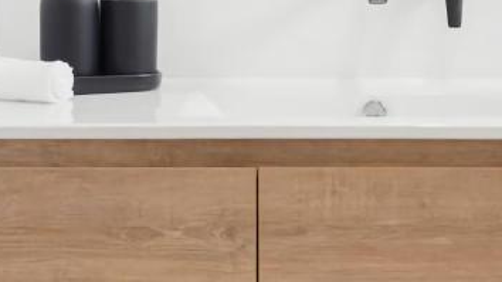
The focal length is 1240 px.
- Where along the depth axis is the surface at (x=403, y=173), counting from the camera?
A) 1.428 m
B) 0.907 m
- A)
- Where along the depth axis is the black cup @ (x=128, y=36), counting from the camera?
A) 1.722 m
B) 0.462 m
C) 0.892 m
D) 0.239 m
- A)
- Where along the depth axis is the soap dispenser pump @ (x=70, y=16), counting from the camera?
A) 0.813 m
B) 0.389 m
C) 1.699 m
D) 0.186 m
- C)
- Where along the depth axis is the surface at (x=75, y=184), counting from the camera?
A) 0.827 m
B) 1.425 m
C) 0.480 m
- B)
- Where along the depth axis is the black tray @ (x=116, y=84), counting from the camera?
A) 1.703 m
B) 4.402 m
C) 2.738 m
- A)
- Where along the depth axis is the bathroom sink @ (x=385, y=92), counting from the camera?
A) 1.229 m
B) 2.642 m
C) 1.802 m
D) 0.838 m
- C)
